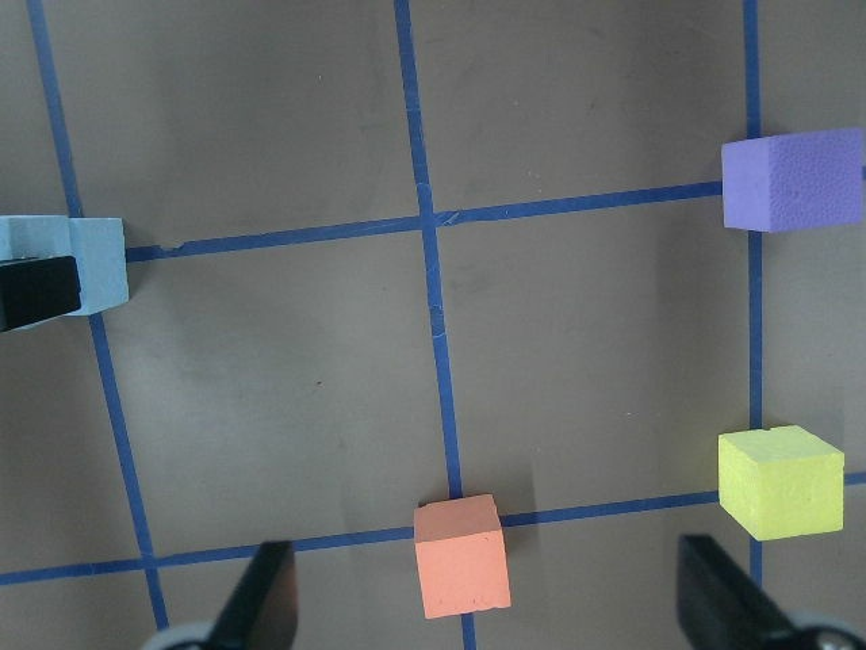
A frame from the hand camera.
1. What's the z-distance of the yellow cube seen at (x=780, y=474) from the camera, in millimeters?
Roughly 433 millimeters.
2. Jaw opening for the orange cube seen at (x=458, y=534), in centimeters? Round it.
Best guess: 6 centimeters.
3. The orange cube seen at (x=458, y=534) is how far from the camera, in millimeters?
About 440 millimeters.
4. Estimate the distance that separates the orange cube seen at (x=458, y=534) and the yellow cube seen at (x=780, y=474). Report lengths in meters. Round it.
About 0.23 meters, straight-line.
